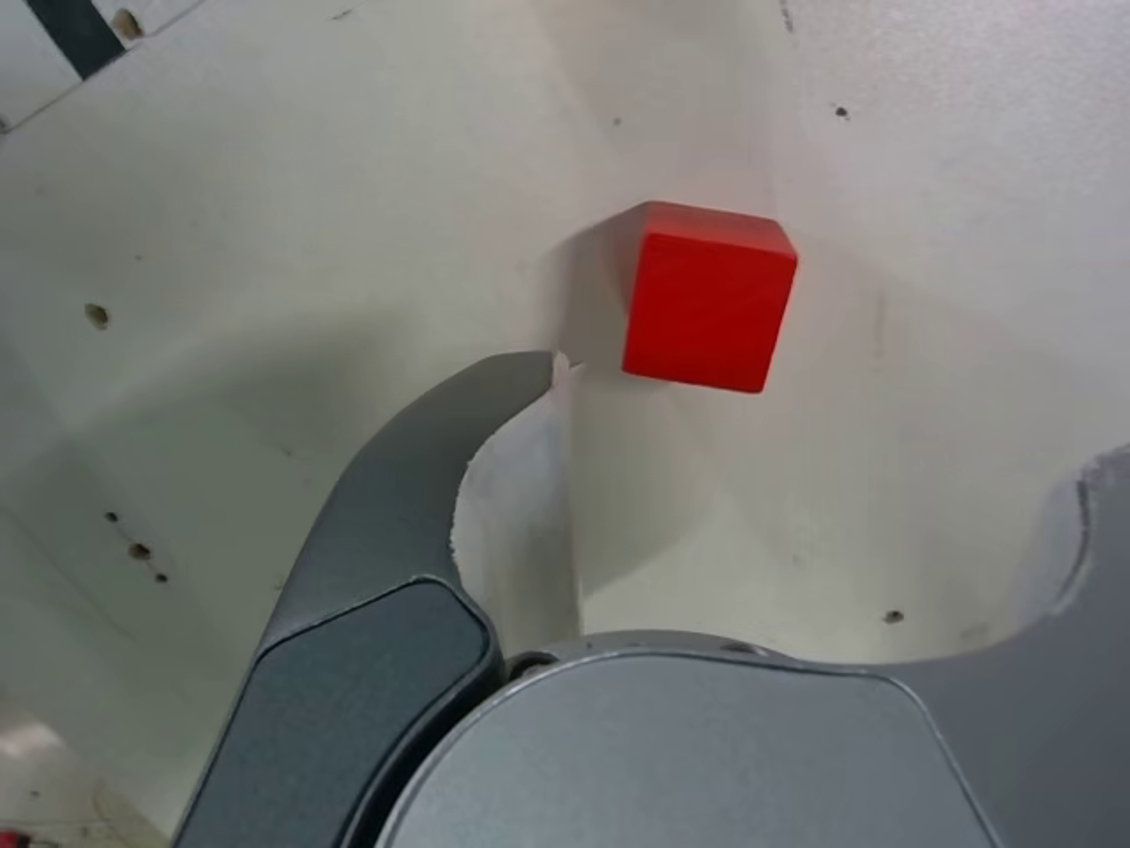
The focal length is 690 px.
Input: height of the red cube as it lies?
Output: I'd say 40 mm.
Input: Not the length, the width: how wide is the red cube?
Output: 39 mm or so.
